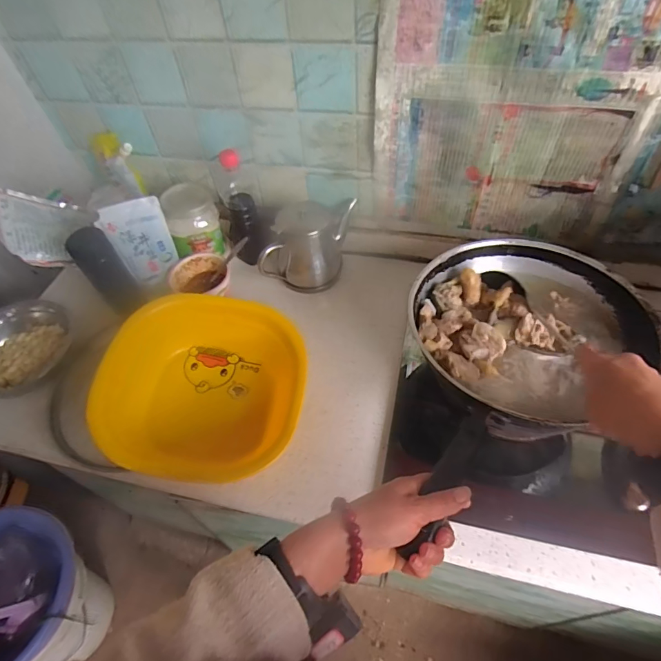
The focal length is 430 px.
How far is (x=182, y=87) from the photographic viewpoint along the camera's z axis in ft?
2.390

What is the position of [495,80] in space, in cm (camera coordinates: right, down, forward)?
(23.6, -35.7, 60.7)

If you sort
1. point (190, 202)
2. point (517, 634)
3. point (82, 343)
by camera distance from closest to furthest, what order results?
point (82, 343)
point (190, 202)
point (517, 634)

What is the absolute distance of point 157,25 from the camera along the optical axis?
2.168ft

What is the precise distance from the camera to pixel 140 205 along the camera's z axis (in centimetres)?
72.3

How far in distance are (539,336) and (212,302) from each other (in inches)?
19.21

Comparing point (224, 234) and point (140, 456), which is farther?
point (224, 234)

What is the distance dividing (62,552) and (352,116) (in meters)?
1.071

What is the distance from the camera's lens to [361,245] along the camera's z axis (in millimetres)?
844

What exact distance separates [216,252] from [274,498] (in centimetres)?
49.9

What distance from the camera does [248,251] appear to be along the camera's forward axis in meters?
0.847

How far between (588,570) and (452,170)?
2.012 feet

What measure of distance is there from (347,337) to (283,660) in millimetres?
519

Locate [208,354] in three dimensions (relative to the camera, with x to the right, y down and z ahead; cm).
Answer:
(-20.8, 4.0, 72.2)

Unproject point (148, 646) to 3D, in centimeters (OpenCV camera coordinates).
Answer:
(-12.0, 20.8, 27.9)

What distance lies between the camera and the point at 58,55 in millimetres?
735

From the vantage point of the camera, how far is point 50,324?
789 millimetres

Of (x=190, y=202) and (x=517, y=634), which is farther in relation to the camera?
(x=517, y=634)

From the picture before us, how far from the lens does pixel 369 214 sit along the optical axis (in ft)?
2.676

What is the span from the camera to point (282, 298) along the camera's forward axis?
82.6 centimetres

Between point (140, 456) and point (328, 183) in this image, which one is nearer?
point (140, 456)

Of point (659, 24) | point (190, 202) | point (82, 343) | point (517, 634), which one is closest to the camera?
point (659, 24)

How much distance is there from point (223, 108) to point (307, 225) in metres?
0.248
